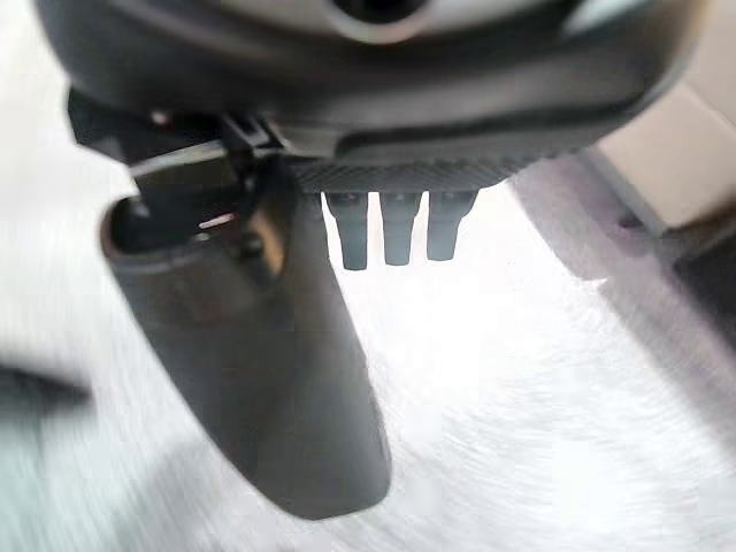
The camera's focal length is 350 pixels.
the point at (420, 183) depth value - 0.07 metres
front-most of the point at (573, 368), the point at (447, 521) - the point at (447, 521)
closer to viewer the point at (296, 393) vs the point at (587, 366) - the point at (296, 393)
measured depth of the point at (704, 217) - 0.44 metres
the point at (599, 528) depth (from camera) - 0.39 metres
